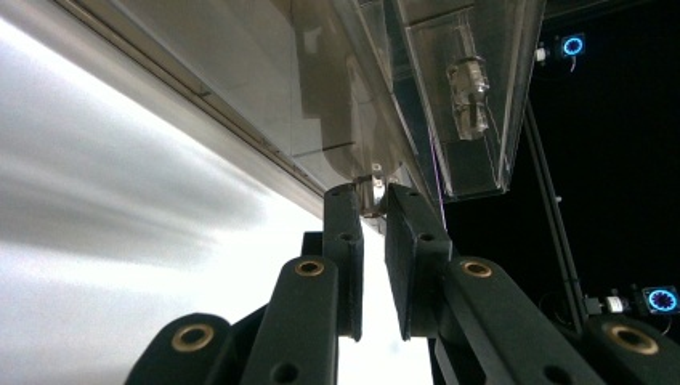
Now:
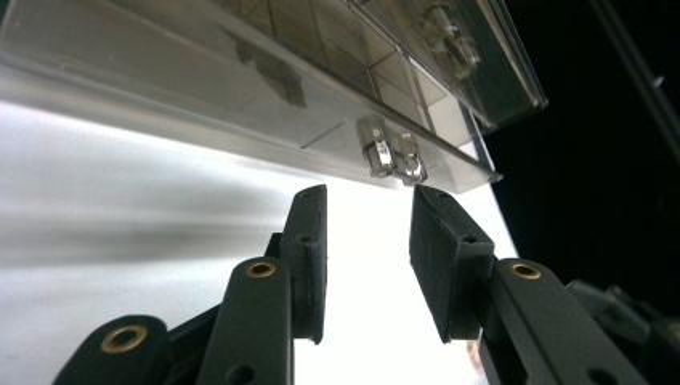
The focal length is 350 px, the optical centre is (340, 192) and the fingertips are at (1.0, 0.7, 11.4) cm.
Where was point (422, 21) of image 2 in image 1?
[455, 69]
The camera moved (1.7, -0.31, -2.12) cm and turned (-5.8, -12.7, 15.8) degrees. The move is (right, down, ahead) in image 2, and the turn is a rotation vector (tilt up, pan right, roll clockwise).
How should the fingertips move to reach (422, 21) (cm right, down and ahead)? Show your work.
In image 1: (455, 69)
Lens distortion: small
With the camera's turn undone = (455, 69) rotated by (5.8, 12.7, -15.8) degrees = (506, -29)
Shift in x = 506 − 422 = 84 px
Pixels from centre = 506 − 340 = 166 px
Depth = (focal length × move right − pixels from centre × move ahead) / shift = (350 × 1.7 − 166 × (-2.12)) / 84 = (595 − (-351.92)) / 84 = 946.92 / 84 = 11.3 cm
Right of the camera = (x − centre x) × depth / focal length = (422 − 340) × 11.3 / 350 = 2.6 cm
Down from the camera = (y − centre y) × depth / focal length = (21 − 192) × 11.3 / 350 = -5.5 cm
Offset = (right, down, depth) − fingertips = (2.6, -5.5, 11.3) − (1.0, 0.7, 11.4) = (1.6, -6.2, -0.1) cm
Between the fingers? no
